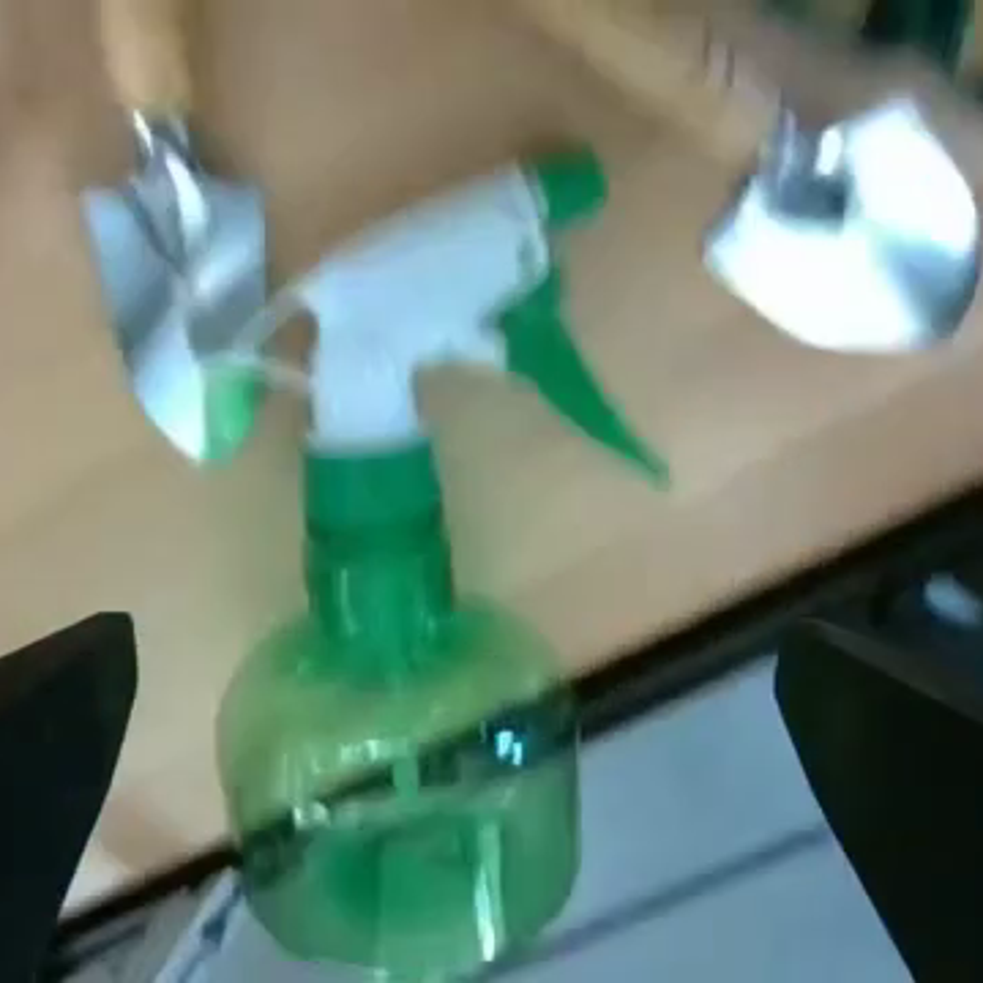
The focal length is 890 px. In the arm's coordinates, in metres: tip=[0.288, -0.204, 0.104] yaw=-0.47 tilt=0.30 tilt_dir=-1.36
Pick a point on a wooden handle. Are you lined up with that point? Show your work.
Wooden handle: pixel (656, 53)
Going straight down, the gripper lands at: (332, 345)
Offset right in the image ~ 0.065 m
Offset up in the image ~ 0.055 m
Image right, in the arm's axes = (cos(yaw), sin(yaw)) = (cos(-0.47), sin(-0.47)) = (0.892, -0.453)
Image up, in the arm's axes = (-sin(yaw), cos(yaw)) = (0.453, 0.892)
Move = offset right * image right + offset up * image up = 0.065 * (0.892, -0.453) + 0.055 * (0.453, 0.892) = (0.083, 0.020) m
Target = tip + move = (0.288, -0.204) + (0.083, 0.020) = (0.371, -0.184) m
Length of the move = sqrt(0.083**2 + 0.020**2) = 0.085 m
Lined up (within 0.02 m)? 0.085 >= 0.02, so no
